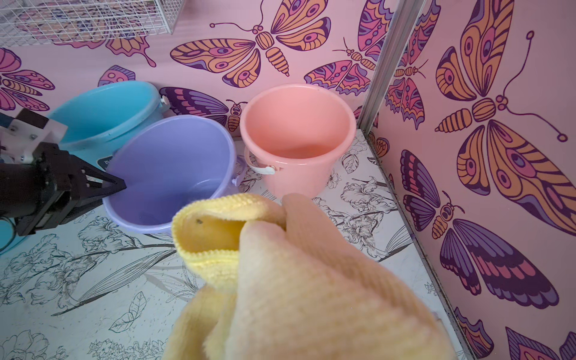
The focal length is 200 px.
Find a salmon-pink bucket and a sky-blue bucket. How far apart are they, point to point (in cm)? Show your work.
Salmon-pink bucket: at (297, 121), depth ≈ 48.4 cm
Sky-blue bucket: at (111, 113), depth ≈ 45.0 cm
Difference in the image plane ≈ 41.6 cm
Depth difference = 48.4 - 45.0 = 3.4 cm
Straight-line distance = sqrt(difference in the image plane^2 + depth difference^2) = sqrt(41.6^2 + 3.4^2) = 41.7 cm
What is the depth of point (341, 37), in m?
0.460
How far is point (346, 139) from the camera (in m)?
0.346
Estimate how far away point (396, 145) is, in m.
0.529
